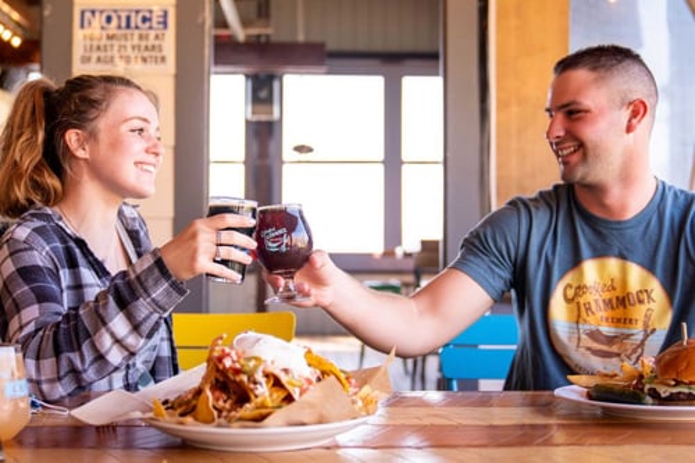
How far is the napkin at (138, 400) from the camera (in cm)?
138.1
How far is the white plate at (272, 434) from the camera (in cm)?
112.1
